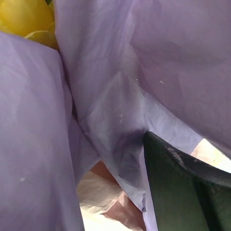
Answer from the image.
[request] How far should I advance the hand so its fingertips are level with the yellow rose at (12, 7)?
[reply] 2.1 cm
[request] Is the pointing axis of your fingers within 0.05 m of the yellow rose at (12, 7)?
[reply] no
